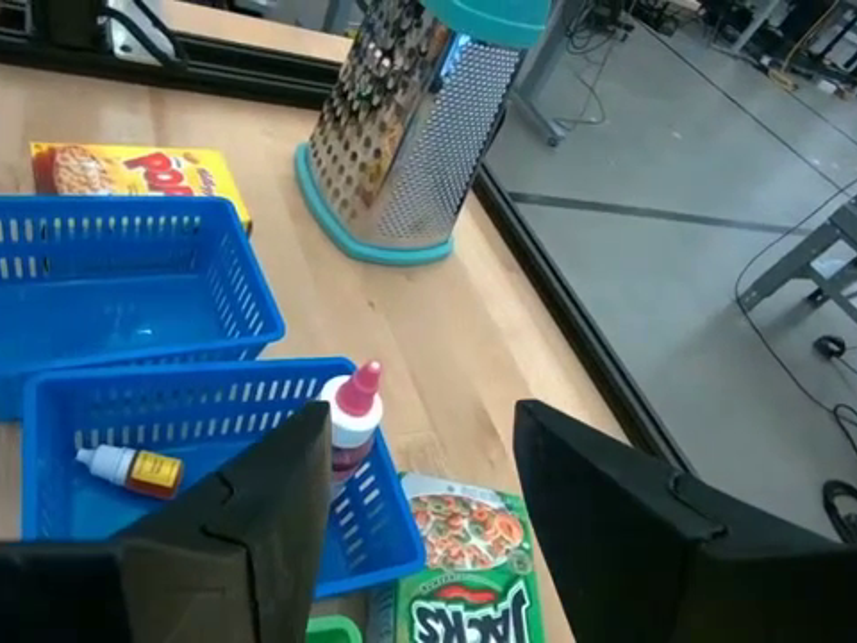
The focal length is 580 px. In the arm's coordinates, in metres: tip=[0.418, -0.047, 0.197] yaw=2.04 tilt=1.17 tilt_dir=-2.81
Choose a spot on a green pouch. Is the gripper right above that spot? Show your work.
Green pouch: pixel (461, 576)
Going straight down, the gripper lands: below the picture
Error right in the picture ≈ 0.083 m
Error up in the picture ≈ 0.041 m
Picture right, in the arm's axes = (cos(yaw), sin(yaw)) = (cos(2.04), sin(2.04)) = (-0.452, 0.892)
Picture up, in the arm's axes = (-sin(yaw), cos(yaw)) = (-0.892, -0.452)
Move = error right × picture right + error up × picture up = 0.083 × (-0.452, 0.892) + 0.041 × (-0.892, -0.452) = (-0.074, 0.056) m
New position = tip + move = (0.418, -0.047) + (-0.074, 0.056) = (0.344, 0.009) m
Length of the move = √((-0.074)² + 0.056²) = 0.093 m
Lined up (within 0.02 m)? 0.093 ≥ 0.02, so no
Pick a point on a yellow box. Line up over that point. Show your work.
Yellow box: pixel (140, 177)
Going straight down, the gripper lands: below the picture
Error right in the picture ≈ -0.116 m
Error up in the picture ≈ 0.255 m
Picture right, in the arm's axes = (cos(yaw), sin(yaw)) = (cos(2.04), sin(2.04)) = (-0.452, 0.892)
Picture up, in the arm's axes = (-sin(yaw), cos(yaw)) = (-0.892, -0.452)
Move = error right × picture right + error up × picture up = -0.116 × (-0.452, 0.892) + 0.255 × (-0.892, -0.452) = (-0.175, -0.219) m
New position = tip + move = (0.418, -0.047) + (-0.175, -0.219) = (0.243, -0.266) m
Length of the move = √((-0.175)² + (-0.219)²) = 0.280 m
Lined up already (within 0.02 m)? 0.280 ≥ 0.02, so no
